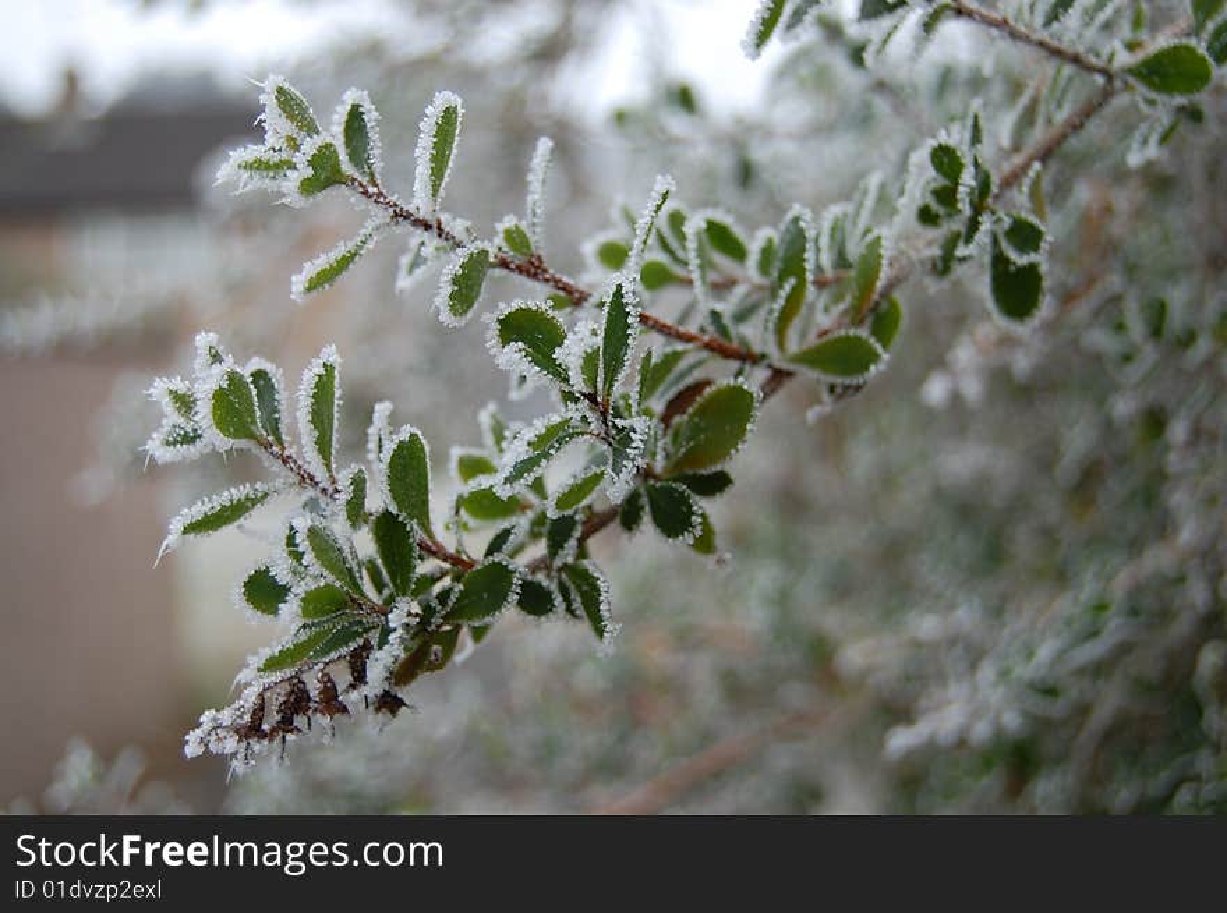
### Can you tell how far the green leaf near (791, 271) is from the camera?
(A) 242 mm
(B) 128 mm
A

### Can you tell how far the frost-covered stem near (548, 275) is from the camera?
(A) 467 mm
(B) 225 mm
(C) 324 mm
B

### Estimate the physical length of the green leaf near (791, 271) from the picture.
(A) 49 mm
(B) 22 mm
B

